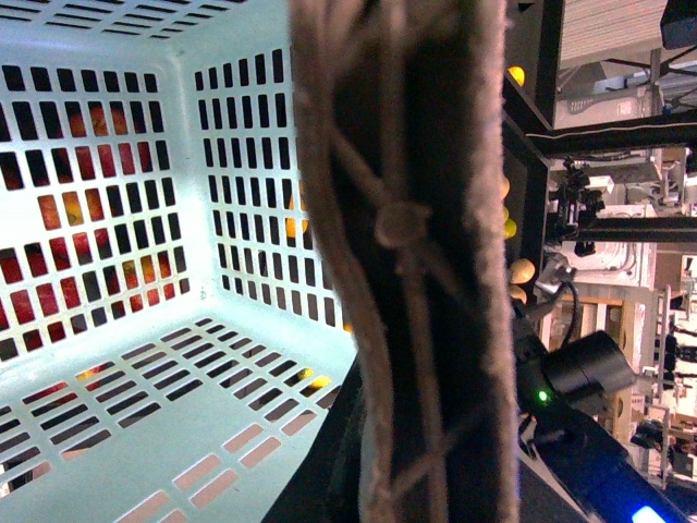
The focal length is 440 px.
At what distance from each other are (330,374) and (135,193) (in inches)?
7.25

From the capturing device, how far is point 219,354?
1.026 ft

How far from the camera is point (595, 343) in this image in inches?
14.82

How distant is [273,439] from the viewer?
0.24m

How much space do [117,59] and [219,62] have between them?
0.205 feet

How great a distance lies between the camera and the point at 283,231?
32.1 centimetres

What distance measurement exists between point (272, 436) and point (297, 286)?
9.7 cm

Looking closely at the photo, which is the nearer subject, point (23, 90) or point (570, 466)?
point (23, 90)

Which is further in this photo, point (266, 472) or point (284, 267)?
point (284, 267)

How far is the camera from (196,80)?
0.30 m

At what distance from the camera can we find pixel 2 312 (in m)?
0.26

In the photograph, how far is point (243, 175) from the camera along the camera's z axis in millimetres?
320

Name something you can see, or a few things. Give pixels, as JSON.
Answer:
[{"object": "handle", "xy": [403, 251]}]

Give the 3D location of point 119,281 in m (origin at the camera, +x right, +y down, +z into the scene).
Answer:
(-0.164, 0.010, 0.309)

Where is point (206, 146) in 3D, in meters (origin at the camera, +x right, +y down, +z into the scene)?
(-0.106, -0.091, 0.325)

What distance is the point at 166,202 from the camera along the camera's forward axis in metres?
0.32

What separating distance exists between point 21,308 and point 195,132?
163 mm
